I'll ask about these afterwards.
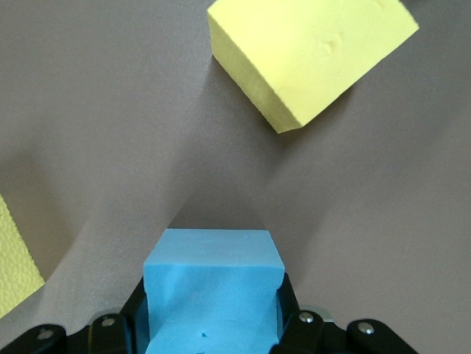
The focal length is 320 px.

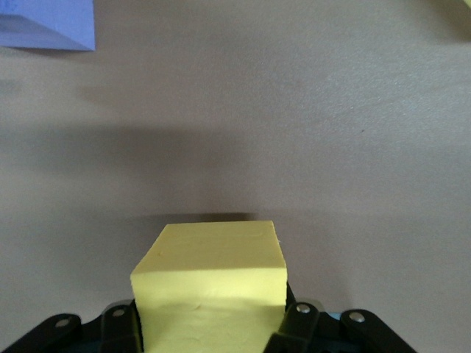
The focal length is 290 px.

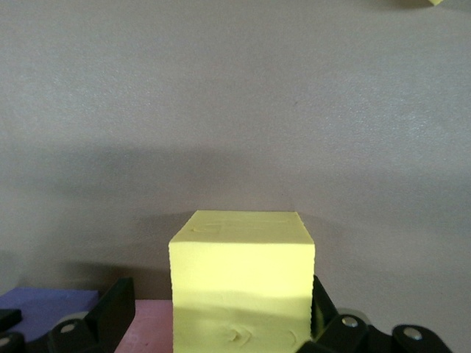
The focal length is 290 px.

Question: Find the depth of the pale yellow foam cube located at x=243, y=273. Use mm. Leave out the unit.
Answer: 118

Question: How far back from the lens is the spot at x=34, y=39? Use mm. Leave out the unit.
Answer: 172

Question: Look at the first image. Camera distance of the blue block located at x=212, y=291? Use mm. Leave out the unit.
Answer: 133

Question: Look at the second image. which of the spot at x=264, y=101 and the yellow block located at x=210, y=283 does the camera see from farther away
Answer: spot at x=264, y=101

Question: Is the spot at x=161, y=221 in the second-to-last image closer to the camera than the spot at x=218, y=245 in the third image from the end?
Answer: No

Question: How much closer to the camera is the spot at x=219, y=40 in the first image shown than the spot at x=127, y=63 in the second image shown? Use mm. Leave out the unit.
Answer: 37

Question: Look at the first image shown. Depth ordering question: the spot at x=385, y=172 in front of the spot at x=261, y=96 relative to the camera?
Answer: No

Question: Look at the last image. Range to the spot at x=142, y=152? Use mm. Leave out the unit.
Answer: 176

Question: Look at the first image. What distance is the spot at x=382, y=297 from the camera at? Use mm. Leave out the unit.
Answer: 197

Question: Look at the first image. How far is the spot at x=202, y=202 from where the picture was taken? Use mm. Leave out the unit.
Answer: 187

